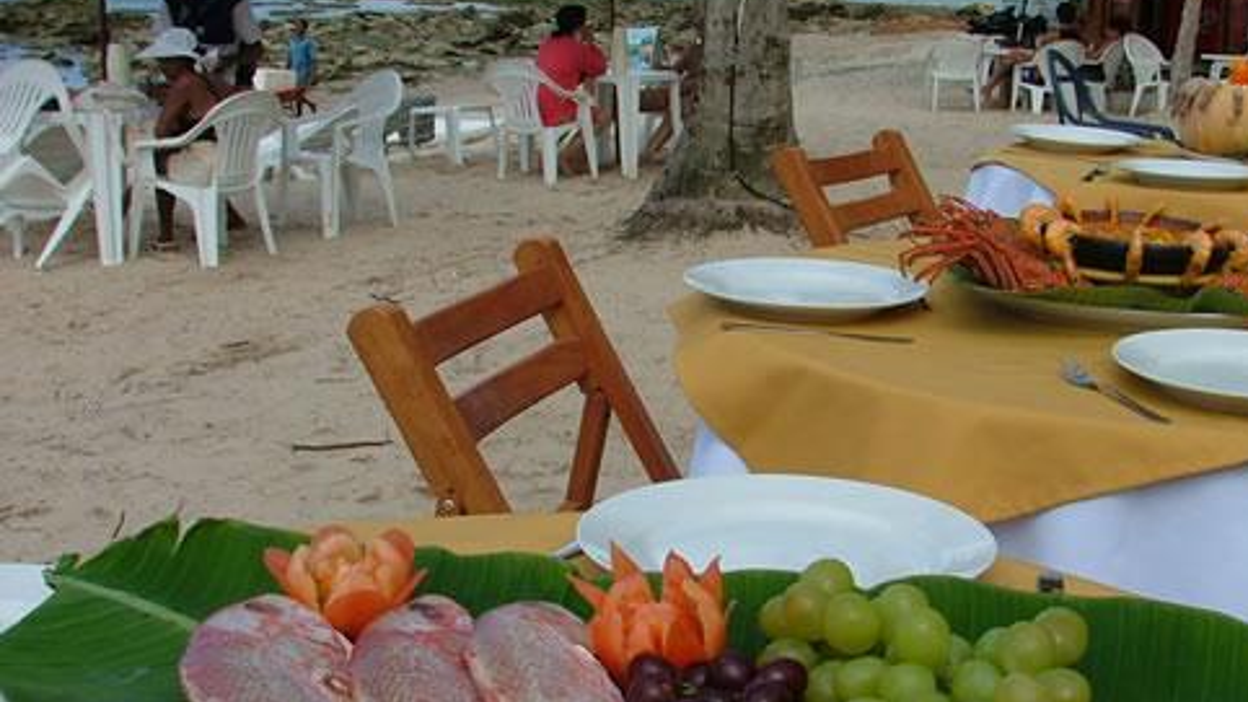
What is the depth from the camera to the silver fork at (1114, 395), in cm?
196.1
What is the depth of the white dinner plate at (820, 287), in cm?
250.8
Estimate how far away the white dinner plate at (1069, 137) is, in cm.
439.5
